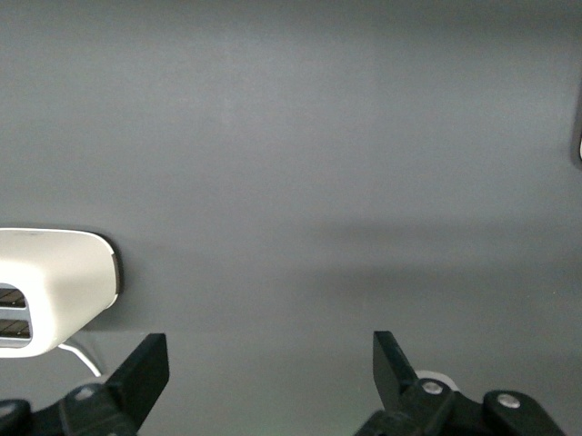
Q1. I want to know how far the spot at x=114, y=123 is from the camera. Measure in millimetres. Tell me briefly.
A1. The spot at x=114, y=123 lies at roughly 532 millimetres from the camera.

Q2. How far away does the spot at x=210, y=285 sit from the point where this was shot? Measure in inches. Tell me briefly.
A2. The z-distance from the camera to the spot at x=210, y=285 is 23.0 inches.

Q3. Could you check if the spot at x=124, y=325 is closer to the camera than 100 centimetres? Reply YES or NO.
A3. YES.

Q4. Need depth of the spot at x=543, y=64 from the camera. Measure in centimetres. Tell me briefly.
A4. Seen from the camera, the spot at x=543, y=64 lies at a depth of 48.3 centimetres.

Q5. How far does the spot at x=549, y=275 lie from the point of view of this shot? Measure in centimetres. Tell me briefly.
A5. Along the camera's viewing axis, the spot at x=549, y=275 is 54.8 centimetres out.

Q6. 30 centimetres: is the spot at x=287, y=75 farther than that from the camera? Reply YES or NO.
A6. YES.

